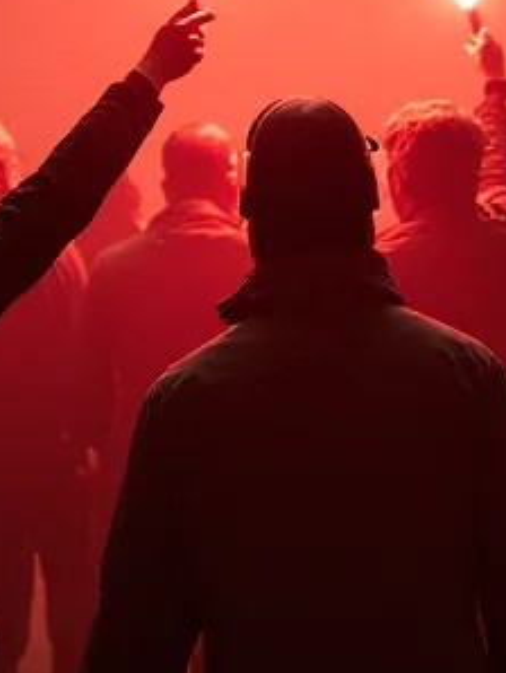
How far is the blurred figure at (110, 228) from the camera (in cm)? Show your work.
Edges: (140, 190), (83, 263)
Real span ~ 35.5 cm
Apparent span = sqrt((140 - 83)**2 + (263 - 190)**2) = 93 px
Focal length ~ 1830 px
Depth = focal length * real span / apparent span = 1830 * 35.5 / 93 = 698.5 cm
